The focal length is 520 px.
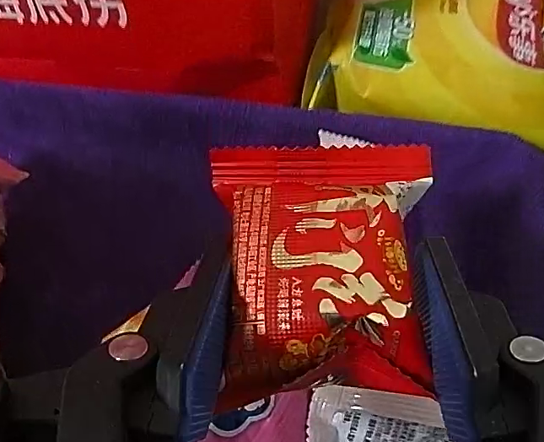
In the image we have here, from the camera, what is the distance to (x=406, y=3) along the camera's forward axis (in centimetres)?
23.6

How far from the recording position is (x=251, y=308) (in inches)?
3.91

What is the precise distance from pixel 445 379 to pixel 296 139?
16.1 centimetres

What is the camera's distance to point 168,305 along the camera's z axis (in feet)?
0.30

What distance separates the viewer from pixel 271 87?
9.12 inches

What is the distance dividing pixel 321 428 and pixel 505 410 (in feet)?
0.30

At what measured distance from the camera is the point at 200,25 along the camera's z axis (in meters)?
0.20

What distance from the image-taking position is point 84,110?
253 millimetres

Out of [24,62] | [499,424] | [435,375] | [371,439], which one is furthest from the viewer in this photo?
[24,62]

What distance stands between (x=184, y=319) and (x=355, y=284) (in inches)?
1.31

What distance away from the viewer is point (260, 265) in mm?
104

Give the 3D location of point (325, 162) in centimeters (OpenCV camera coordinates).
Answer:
(1.3, -1.4, 12.4)

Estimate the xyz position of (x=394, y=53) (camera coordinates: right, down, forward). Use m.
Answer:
(0.056, -0.077, 0.227)

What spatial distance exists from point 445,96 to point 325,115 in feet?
0.18

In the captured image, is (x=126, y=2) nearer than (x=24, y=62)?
Yes

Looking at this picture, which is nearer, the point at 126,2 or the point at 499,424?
the point at 499,424

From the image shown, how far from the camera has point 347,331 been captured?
96 mm

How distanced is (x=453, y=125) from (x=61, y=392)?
0.19 meters

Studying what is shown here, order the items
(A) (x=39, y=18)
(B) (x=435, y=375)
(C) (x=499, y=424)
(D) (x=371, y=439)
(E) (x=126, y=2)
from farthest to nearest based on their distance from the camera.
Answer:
1. (A) (x=39, y=18)
2. (E) (x=126, y=2)
3. (D) (x=371, y=439)
4. (B) (x=435, y=375)
5. (C) (x=499, y=424)

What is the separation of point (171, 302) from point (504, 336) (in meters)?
0.06

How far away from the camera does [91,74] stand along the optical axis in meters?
0.24

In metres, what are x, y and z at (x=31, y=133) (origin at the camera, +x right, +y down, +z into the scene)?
(-0.137, -0.043, 0.270)

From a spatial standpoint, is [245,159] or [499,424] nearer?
[499,424]
